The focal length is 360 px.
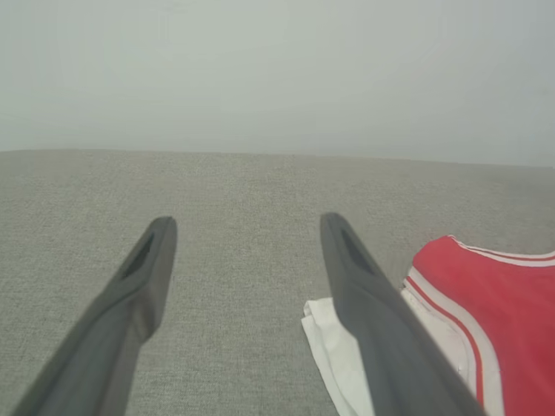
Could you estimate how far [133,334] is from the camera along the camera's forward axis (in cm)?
7.4

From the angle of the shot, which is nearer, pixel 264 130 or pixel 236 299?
pixel 236 299

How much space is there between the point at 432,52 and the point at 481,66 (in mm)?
92

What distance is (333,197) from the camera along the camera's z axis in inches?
15.31

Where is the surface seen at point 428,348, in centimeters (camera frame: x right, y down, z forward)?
(2.7, 2.5, 6.5)

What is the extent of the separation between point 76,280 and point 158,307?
0.732 feet

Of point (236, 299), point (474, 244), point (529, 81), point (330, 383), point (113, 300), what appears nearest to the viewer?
point (113, 300)

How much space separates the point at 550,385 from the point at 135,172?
0.405 meters

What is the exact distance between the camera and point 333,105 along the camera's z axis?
623 millimetres

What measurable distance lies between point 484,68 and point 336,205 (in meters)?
0.434

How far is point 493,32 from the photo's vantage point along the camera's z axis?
1.878 ft

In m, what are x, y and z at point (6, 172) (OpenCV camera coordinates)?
(-0.314, -0.041, 0.402)

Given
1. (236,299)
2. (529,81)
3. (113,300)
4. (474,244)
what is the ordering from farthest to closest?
(529,81), (474,244), (236,299), (113,300)

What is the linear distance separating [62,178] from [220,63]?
30.5cm

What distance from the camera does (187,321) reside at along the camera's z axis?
0.247m

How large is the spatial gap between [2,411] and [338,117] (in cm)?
58.1

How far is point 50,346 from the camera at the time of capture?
0.225 metres

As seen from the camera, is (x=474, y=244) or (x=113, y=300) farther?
(x=474, y=244)

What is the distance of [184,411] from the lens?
0.202 metres

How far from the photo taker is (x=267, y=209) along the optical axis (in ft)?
1.181

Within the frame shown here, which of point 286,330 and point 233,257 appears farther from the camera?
point 233,257

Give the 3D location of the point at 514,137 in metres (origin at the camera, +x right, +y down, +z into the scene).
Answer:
(0.444, -0.133, 0.682)

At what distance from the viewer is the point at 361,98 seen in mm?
619
